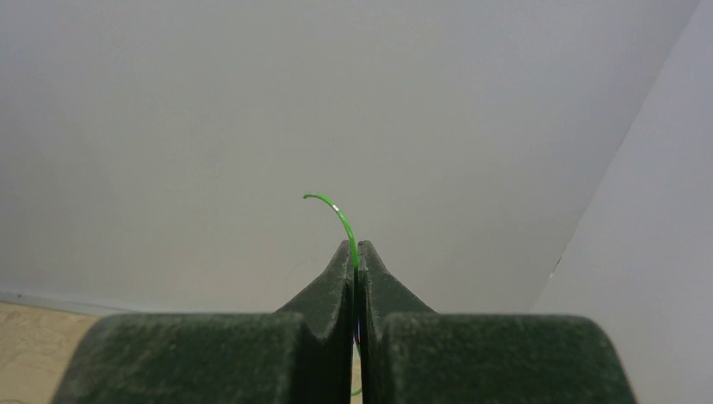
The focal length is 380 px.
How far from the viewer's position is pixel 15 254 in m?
0.74

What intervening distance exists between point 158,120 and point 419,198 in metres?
0.44

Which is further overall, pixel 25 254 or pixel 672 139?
pixel 25 254

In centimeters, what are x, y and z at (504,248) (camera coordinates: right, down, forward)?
(26.7, 8.4, 67.2)

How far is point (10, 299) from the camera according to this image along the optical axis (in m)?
0.76

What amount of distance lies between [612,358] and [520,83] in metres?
0.57

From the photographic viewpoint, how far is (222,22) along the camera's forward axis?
520mm

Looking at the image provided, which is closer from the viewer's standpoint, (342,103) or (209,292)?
(342,103)

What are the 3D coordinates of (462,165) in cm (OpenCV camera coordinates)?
(17.1, -5.8, 60.0)

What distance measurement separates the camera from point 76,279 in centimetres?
76.5

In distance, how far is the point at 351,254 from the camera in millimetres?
124

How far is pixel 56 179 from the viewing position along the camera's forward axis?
0.66m

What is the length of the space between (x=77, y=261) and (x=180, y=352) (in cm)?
90.1

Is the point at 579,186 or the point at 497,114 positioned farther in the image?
the point at 579,186

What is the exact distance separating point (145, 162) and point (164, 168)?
32 millimetres

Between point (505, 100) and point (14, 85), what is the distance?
749 millimetres

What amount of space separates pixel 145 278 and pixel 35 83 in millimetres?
386

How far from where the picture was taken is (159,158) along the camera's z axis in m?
0.63

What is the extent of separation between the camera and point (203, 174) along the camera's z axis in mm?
635

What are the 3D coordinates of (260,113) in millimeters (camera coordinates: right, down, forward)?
(-148, -136, 579)

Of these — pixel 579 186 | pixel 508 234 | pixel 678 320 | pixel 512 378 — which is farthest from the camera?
pixel 508 234

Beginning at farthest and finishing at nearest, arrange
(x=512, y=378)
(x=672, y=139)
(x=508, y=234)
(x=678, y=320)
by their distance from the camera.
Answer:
1. (x=508, y=234)
2. (x=672, y=139)
3. (x=678, y=320)
4. (x=512, y=378)

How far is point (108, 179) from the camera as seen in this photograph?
0.65 metres
